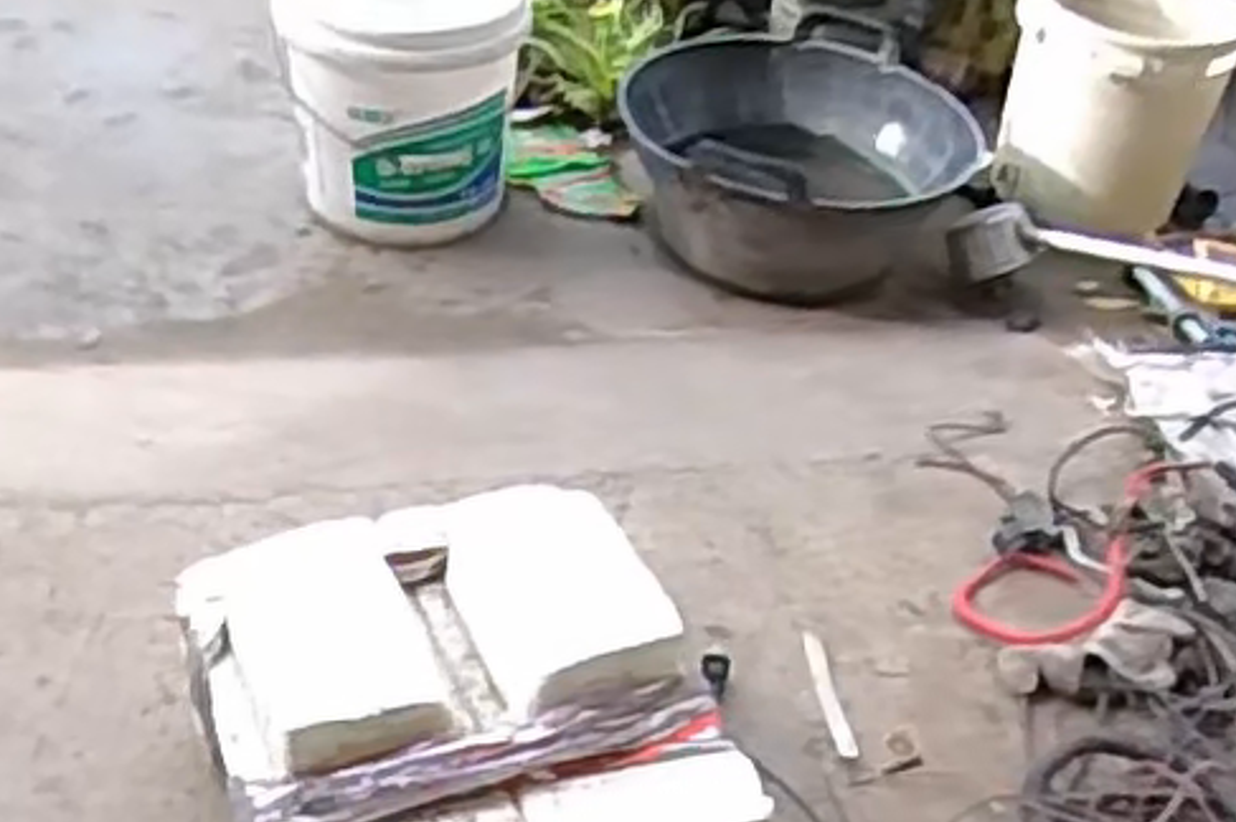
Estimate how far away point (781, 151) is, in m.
1.544
